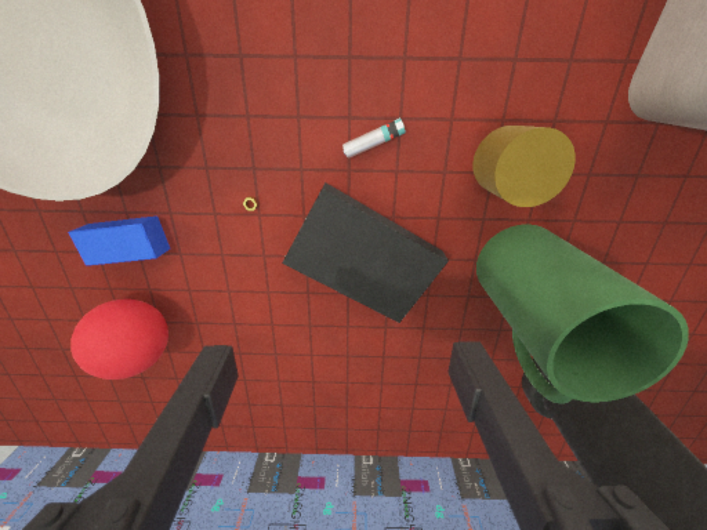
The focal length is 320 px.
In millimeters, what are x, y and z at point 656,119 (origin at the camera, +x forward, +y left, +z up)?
(211, -203, 97)

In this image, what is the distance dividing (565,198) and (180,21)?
29.7 centimetres

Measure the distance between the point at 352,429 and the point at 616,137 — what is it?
0.366m

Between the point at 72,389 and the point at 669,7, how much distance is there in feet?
1.958

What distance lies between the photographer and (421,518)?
1.496 ft

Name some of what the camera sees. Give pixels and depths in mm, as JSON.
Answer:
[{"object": "bowl", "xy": [73, 95], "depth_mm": 217}, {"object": "block", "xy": [120, 240], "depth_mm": 243}, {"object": "cylinder", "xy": [524, 163], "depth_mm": 194}, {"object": "box", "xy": [363, 254], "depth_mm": 244}, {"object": "ball", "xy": [119, 338], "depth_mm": 242}, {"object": "mug", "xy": [564, 297], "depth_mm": 171}]

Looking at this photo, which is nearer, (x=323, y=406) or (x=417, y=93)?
(x=417, y=93)

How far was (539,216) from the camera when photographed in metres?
0.251

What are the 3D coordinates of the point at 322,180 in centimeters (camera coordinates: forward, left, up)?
(24.2, 2.4, 6.5)

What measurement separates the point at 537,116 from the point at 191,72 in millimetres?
240

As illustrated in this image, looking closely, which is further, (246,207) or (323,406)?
(323,406)

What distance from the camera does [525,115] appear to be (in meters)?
0.221

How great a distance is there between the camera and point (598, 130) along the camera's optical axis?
0.734ft

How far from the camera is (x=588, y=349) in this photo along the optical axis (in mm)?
209

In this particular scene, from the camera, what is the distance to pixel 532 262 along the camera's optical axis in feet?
0.677

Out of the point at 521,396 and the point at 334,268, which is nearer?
the point at 334,268

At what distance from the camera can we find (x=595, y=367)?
197mm

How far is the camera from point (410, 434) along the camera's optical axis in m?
0.365
